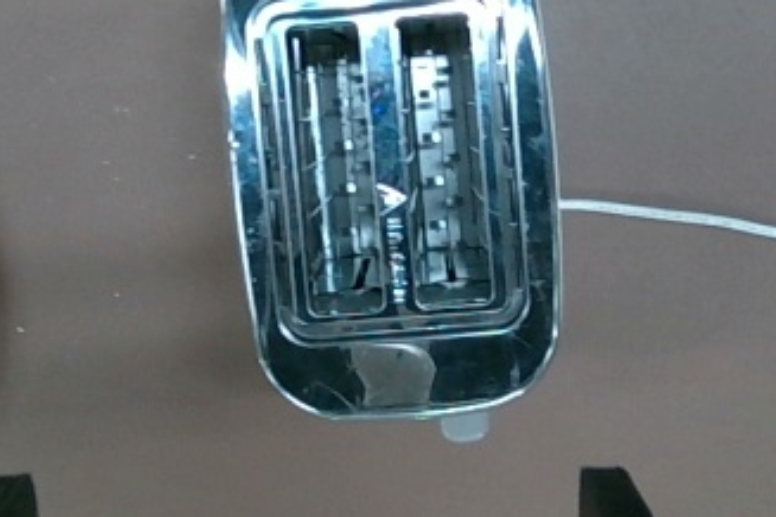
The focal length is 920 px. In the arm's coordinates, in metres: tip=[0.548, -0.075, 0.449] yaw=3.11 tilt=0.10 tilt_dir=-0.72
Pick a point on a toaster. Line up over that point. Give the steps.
Toaster: at (392, 188)
Where the gripper would land: (389, 248)
Gap right in the image ≈ 0.001 m
Gap up in the image ≈ 0.028 m
Image right, in the arm's axes = (cos(yaw), sin(yaw)) = (cos(3.11), sin(3.11)) = (-1.000, 0.032)
Image up, in the arm's axes = (-sin(yaw), cos(yaw)) = (-0.032, -1.000)
Move = gap right × image right + gap up × image up = 0.001 × (-1.000, 0.032) + 0.028 × (-0.032, -1.000) = (-0.002, -0.028) m
New position = tip + move = (0.548, -0.075) + (-0.002, -0.028) = (0.546, -0.103) m
Length of the move = √((-0.002)² + (-0.028)²) = 0.028 m
Lined up to begin with (within 0.02 m)? 0.028 ≥ 0.02, so no
